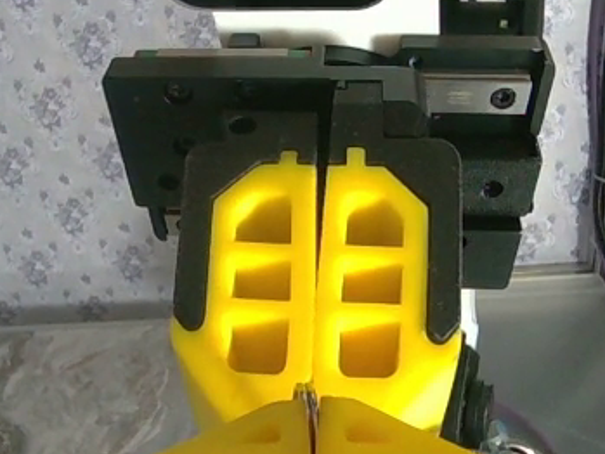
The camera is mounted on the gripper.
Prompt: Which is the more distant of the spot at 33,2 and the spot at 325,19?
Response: the spot at 33,2

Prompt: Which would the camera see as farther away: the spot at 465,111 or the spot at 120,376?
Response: the spot at 120,376

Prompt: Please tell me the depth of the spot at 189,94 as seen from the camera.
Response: 14.8 cm

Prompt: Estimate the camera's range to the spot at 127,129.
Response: 15.3 cm

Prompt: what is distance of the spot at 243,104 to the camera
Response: 14.8 cm

